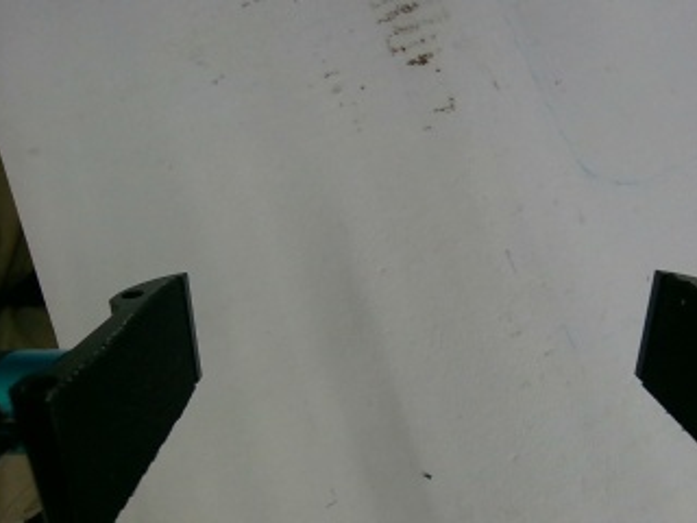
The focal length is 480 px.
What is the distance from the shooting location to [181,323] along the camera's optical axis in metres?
0.10

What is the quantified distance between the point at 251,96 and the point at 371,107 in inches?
2.71

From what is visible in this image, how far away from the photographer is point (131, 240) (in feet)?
0.84

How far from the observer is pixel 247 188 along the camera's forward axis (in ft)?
0.86

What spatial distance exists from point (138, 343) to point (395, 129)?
224mm

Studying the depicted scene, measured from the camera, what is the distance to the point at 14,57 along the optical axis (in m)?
0.27

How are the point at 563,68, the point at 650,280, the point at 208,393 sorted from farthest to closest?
the point at 563,68 > the point at 650,280 > the point at 208,393

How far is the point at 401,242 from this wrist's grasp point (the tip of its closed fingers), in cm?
15.1

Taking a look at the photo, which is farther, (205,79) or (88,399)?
(205,79)

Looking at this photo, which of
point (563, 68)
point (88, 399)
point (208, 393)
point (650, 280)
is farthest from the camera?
point (563, 68)

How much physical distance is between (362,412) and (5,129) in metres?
0.25

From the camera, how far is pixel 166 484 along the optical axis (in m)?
0.23

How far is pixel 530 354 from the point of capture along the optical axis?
253 mm

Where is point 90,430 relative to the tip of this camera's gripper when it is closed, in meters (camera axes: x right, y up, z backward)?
(-0.048, -0.016, 0.047)

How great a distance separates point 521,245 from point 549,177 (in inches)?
1.78

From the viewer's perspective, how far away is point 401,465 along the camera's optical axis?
0.24 metres

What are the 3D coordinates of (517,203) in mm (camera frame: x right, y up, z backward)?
(97, 33, -268)

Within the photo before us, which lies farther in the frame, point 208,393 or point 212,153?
point 212,153

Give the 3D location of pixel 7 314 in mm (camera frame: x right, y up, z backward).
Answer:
(-278, -44, -395)

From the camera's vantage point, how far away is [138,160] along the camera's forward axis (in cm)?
26.3

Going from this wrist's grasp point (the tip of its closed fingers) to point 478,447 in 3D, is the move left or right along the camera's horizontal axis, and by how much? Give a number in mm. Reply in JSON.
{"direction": "right", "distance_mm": 55}

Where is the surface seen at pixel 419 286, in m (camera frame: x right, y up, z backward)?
(0.039, -0.014, -0.257)

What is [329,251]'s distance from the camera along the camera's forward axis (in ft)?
0.85

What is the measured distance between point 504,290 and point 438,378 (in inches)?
2.37

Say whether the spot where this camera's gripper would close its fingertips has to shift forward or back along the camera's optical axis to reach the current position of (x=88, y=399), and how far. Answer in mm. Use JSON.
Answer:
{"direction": "back", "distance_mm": 48}

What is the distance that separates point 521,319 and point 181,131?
0.21 meters

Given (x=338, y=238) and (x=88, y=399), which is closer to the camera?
(x=88, y=399)
